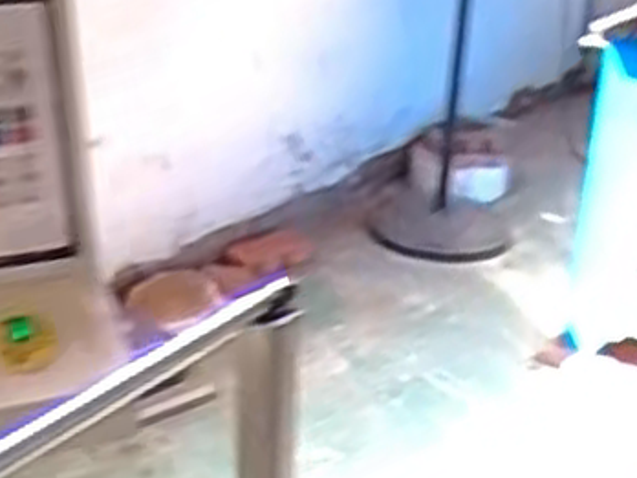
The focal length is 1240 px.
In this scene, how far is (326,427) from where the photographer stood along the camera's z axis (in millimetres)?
2586

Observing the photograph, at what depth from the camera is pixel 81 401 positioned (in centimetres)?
88.1

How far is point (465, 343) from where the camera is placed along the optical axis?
279.1cm

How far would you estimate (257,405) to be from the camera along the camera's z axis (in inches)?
40.54

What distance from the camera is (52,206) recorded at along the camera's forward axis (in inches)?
40.45

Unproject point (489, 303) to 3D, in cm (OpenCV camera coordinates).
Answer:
(39.4, 14.8, 292.5)

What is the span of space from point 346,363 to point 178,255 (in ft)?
1.559

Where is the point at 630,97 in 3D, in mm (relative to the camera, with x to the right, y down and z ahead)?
(596, -271, 2441)

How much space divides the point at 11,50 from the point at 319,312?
1883 millimetres

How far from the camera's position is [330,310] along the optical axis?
2.851 metres

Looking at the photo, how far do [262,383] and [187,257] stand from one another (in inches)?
74.52

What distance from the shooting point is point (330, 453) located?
258.9 centimetres

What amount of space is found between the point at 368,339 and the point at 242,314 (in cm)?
182.4

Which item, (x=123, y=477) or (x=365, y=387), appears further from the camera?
(x=365, y=387)

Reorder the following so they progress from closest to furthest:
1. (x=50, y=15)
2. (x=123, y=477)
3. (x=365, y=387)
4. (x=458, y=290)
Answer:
(x=50, y=15), (x=123, y=477), (x=365, y=387), (x=458, y=290)

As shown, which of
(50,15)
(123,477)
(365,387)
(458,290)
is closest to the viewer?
(50,15)

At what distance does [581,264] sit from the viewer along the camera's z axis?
8.732 feet

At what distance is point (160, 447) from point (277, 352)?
145.3cm

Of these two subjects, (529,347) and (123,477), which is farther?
(529,347)

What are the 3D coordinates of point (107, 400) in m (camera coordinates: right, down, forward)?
(-0.149, 0.114, 0.867)

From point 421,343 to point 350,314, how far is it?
0.181m

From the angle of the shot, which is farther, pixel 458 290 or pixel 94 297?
pixel 458 290

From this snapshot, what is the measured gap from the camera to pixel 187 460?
2296 mm
